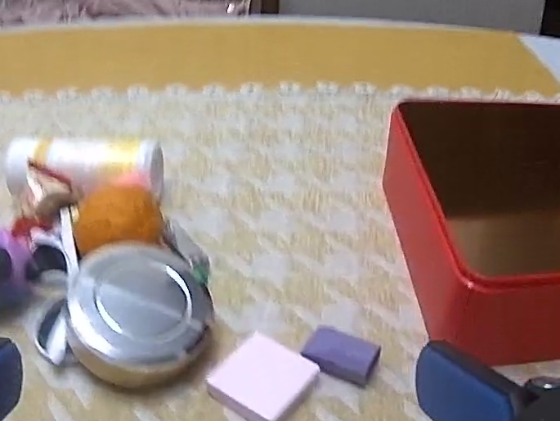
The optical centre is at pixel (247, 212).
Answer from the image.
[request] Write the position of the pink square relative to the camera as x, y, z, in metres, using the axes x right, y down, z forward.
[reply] 0.021, 0.086, 0.295
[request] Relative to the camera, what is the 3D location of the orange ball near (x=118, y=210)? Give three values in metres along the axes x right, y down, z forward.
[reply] -0.060, 0.004, 0.345
